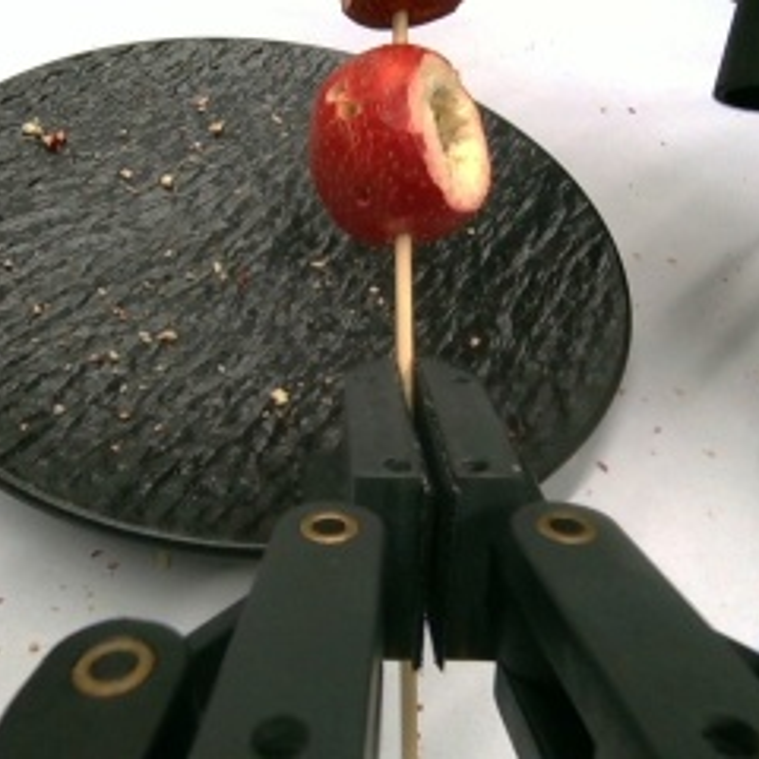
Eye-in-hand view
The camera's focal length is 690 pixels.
- farther one between the dark round plate at (105, 298) and the red cored fruit at (396, 150): dark round plate
- the red cored fruit at (396, 150) width estimate (centimeters): 2.6
